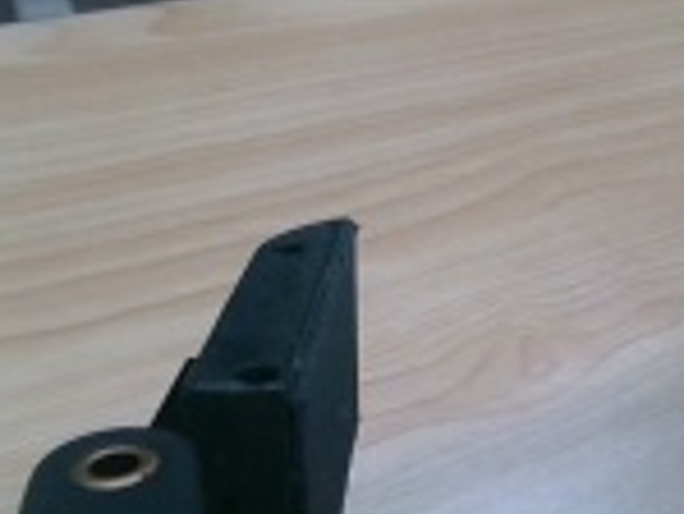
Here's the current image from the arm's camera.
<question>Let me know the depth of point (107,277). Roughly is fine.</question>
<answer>27 centimeters</answer>
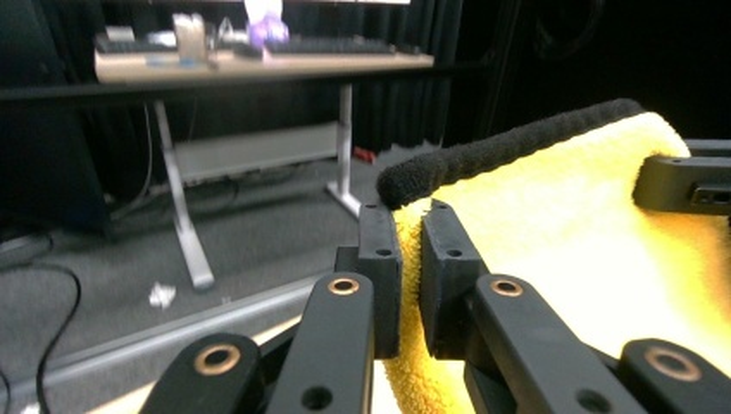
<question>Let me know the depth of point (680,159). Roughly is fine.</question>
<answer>15 centimeters</answer>
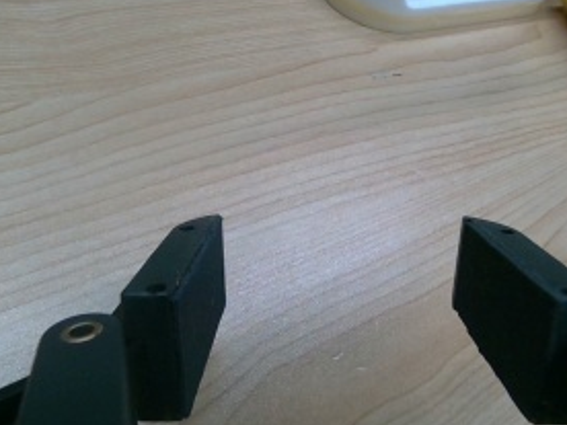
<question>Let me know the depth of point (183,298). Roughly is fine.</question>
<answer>7 centimeters</answer>
